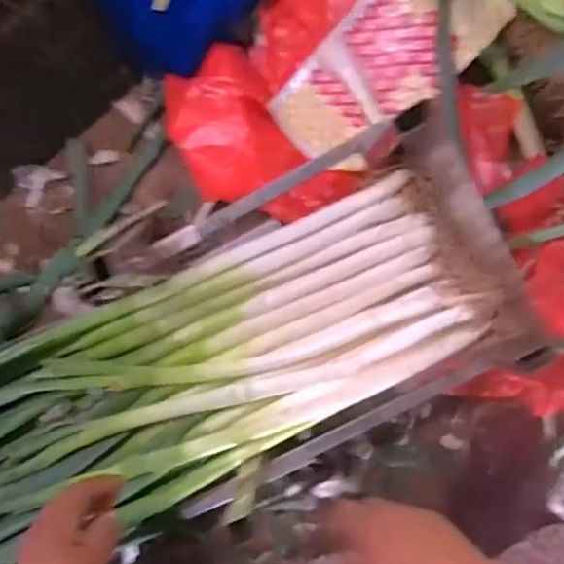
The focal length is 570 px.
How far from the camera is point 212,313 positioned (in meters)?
0.723

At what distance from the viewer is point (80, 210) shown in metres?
0.964

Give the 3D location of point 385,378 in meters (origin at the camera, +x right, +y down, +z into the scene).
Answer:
(0.121, 0.118, 0.686)

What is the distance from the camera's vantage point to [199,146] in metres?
0.842

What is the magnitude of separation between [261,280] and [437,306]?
0.703ft

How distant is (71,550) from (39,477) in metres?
0.351

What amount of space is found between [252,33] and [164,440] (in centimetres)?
60.4

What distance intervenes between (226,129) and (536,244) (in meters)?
0.457

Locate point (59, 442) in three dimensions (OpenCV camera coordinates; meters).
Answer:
(-0.289, 0.208, 0.695)

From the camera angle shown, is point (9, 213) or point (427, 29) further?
point (9, 213)

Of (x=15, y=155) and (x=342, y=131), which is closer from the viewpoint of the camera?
(x=342, y=131)

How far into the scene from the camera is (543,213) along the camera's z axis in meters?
0.859

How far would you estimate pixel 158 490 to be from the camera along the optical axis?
2.201ft

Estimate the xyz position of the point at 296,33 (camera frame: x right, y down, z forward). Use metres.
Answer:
(0.016, -0.346, 0.863)

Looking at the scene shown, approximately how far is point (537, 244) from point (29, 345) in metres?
0.691

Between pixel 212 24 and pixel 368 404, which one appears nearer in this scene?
pixel 368 404

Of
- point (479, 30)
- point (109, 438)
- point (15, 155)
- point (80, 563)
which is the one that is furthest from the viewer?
point (15, 155)

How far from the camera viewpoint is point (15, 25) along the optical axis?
31.73 inches

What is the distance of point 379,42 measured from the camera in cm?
83.7

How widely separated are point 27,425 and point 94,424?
8.5 centimetres

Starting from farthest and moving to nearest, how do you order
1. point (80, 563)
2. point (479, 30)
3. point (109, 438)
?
point (479, 30), point (109, 438), point (80, 563)

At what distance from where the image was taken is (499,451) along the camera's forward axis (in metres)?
0.841

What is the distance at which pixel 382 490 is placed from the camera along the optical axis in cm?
92.7
